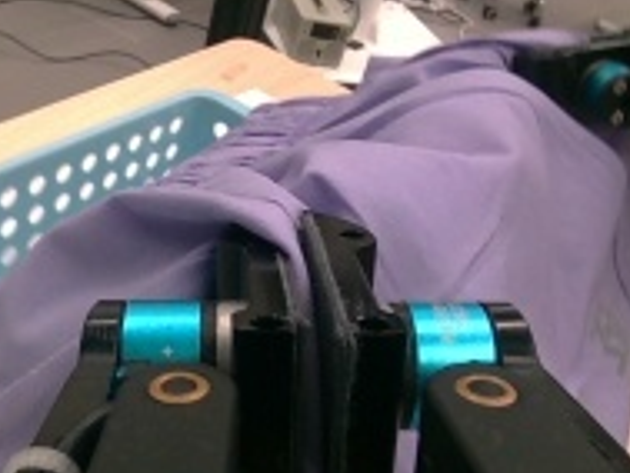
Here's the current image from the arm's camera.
larger camera distance the surface at column 105, row 24 or the purple cloth near column 455, row 184:
the surface at column 105, row 24
farther one between the surface at column 435, row 284 and the surface at column 138, row 434:
the surface at column 435, row 284
depth reading for the surface at column 125, row 51:
78 in
depth of the surface at column 165, row 344:
3 in
the surface at column 525, row 4 z-depth:
122 in
